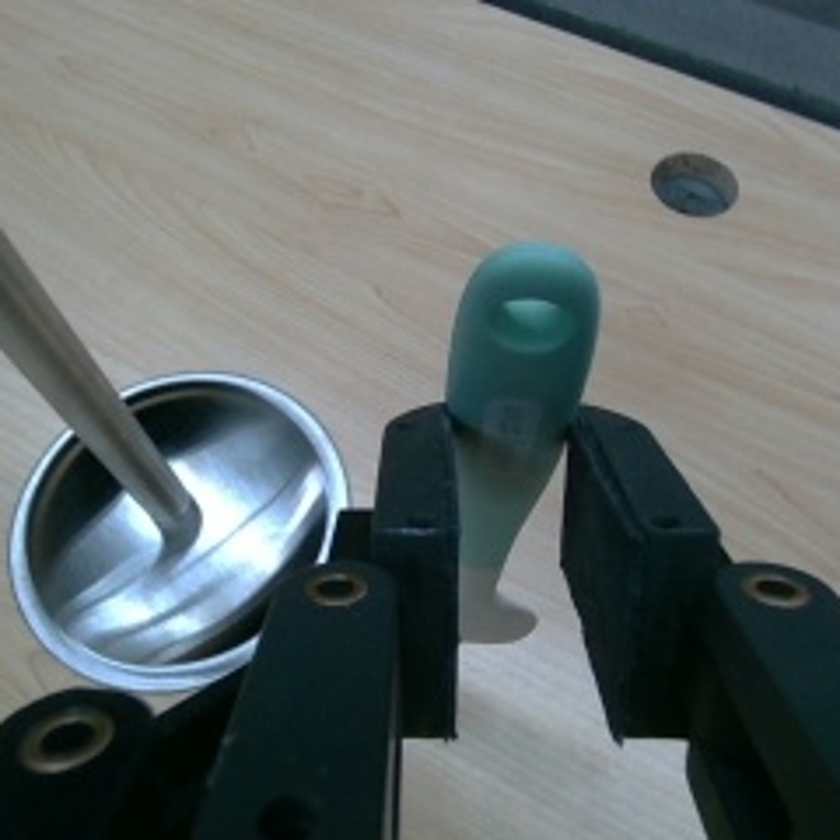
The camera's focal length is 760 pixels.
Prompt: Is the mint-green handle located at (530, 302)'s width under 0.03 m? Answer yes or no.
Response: yes

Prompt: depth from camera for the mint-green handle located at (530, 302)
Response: about 0.093 m

